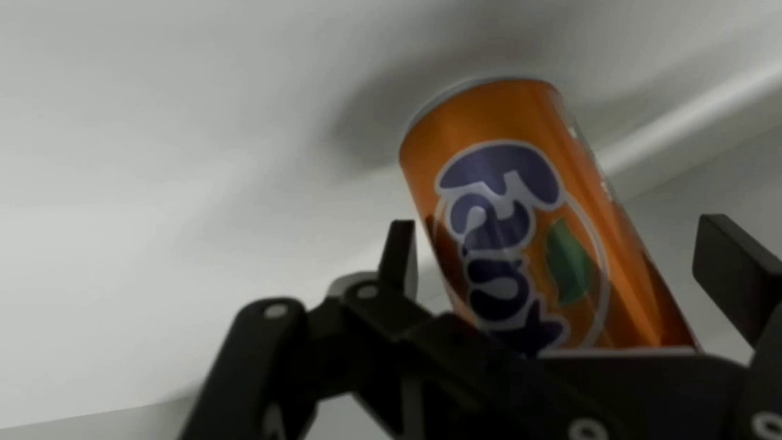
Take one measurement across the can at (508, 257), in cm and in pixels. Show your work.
Real span ≈ 5.5 cm
Opposite edges: (447, 292), (614, 198)
Span in pixels = √((614 - 447)² + (292 - 198)²) = 192 px
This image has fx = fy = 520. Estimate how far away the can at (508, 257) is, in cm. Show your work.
Depth = focal length × real span / span in pixels = 520 × 5.5 / 192 = 14.9 cm
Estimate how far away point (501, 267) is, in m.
0.136
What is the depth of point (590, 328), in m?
0.128
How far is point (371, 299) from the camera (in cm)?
11.1
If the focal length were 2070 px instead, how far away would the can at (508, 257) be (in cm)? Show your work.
Depth = focal length × real span / span in pixels = 2070 × 5.5 / 192 = 59.3 cm
